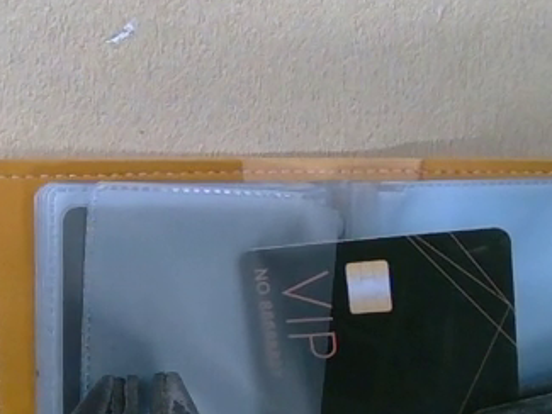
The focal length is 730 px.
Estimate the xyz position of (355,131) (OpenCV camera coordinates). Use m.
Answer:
(0.018, -0.017, 0.176)

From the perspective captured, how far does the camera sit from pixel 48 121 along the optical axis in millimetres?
150

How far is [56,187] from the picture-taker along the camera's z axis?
15.0 centimetres

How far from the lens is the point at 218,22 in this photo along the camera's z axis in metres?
0.162

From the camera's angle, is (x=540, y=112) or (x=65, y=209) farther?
(x=540, y=112)

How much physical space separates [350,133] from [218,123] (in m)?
0.032

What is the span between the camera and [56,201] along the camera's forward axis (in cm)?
14.9

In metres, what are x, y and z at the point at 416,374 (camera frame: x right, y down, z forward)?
(0.031, 0.038, 0.168)

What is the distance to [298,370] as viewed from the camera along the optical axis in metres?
0.165

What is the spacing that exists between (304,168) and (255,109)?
1.8 cm

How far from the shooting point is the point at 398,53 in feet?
0.584

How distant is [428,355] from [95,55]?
99mm

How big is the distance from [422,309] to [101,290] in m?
0.072

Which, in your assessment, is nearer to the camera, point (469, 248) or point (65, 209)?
point (65, 209)

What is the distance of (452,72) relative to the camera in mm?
183

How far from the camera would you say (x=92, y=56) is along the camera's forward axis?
153 mm

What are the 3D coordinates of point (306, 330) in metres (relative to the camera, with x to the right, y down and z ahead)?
(0.006, 0.028, 0.165)

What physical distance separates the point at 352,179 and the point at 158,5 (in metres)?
0.058

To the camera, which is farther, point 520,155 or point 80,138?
point 520,155

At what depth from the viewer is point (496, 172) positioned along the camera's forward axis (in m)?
0.186

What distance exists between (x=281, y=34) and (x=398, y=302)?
6.6cm
